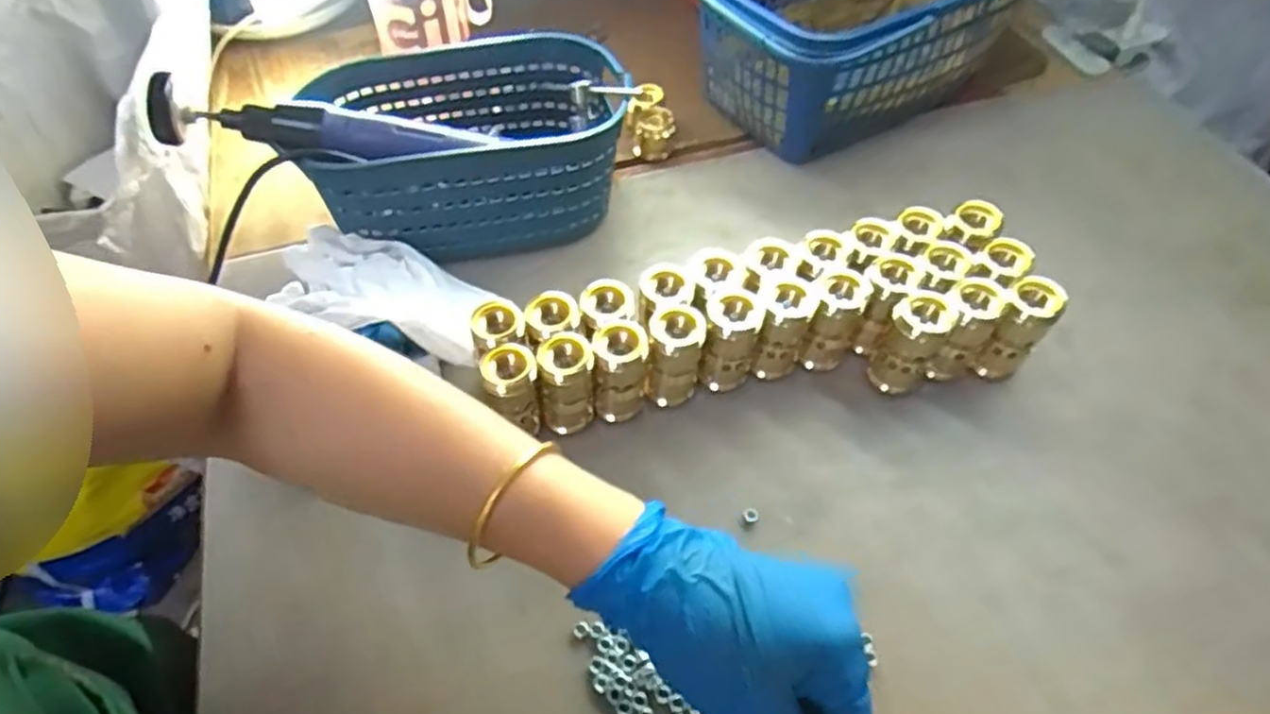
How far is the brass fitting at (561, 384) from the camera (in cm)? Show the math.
Opposite edges: (563, 331), (571, 435)
Physical span ~ 6.2 cm
Span in the image = sqrt((571 - 563)**2 + (435 - 331)**2) = 104 px
Focal length ~ 710 px
Depth = focal length * physical span / span in the image = 710 * 6.2 / 104 = 42.3 cm
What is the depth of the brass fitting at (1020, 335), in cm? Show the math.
Opposite edges: (1049, 278), (997, 381)
Physical span ~ 6.9 cm
Span in the image = sqrt((1049 - 997)**2 + (381 - 278)**2) = 115 px
Depth = focal length * physical span / span in the image = 710 * 6.9 / 115 = 42.6 cm
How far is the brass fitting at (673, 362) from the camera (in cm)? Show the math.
Opposite edges: (676, 305), (678, 405)
Physical span ~ 6.1 cm
Span in the image = sqrt((678 - 676)**2 + (405 - 305)**2) = 100 px
Depth = focal length * physical span / span in the image = 710 * 6.1 / 100 = 43.3 cm
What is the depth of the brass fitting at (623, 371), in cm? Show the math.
Opposite edges: (618, 320), (624, 422)
Physical span ~ 6.1 cm
Span in the image = sqrt((624 - 618)**2 + (422 - 320)**2) = 102 px
Depth = focal length * physical span / span in the image = 710 * 6.1 / 102 = 42.5 cm
